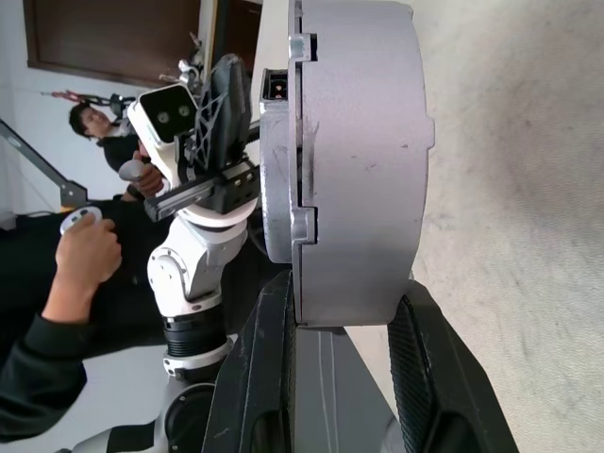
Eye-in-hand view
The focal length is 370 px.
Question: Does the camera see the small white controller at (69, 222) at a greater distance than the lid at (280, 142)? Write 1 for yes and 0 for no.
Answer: 1

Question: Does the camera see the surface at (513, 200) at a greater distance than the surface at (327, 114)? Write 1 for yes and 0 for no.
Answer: 1

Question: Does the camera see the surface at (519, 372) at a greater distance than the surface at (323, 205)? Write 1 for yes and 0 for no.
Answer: 1

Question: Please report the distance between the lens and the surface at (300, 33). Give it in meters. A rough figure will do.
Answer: about 0.07 m

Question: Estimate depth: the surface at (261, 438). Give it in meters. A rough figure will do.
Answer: about 0.06 m

